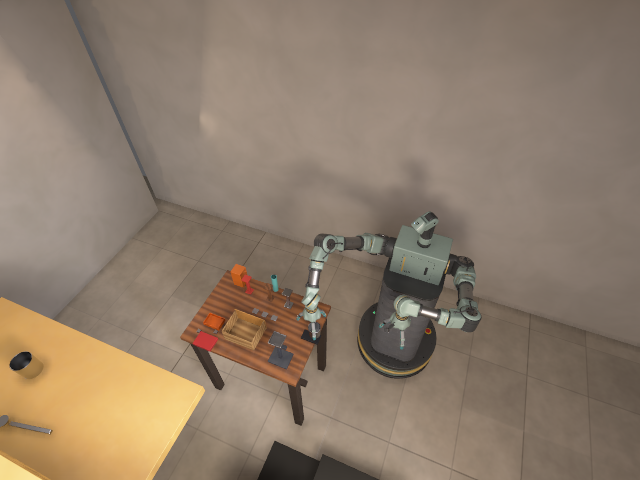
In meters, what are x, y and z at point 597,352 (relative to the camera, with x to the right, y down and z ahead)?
(2.082, 0.844, 2.888)

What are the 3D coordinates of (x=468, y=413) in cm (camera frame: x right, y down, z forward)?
(100.5, 117.4, 260.6)

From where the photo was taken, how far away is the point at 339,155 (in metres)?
2.720

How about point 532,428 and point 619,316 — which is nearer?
point 532,428

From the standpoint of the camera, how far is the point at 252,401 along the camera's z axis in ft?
8.750

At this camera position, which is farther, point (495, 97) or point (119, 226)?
point (119, 226)

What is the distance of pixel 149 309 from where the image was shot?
10.360 ft

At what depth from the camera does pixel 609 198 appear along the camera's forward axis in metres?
2.193

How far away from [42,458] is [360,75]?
234.0 cm

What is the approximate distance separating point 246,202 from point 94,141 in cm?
127.4

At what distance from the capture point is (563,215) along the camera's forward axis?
7.808 feet

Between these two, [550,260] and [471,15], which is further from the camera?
[550,260]

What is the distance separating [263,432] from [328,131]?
6.728 feet

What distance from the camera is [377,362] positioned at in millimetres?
2611

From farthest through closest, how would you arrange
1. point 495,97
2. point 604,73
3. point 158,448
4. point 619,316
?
point 619,316 → point 495,97 → point 604,73 → point 158,448

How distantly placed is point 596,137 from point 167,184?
344.5cm

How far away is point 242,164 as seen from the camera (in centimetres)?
317.3

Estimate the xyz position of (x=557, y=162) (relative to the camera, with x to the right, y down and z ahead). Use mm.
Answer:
(1334, -435, 2162)

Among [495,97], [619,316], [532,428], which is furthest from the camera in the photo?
[619,316]

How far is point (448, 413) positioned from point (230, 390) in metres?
1.510

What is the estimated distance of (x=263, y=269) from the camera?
342.2 cm

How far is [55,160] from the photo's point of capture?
9.006 feet

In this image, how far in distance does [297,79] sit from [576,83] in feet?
4.961
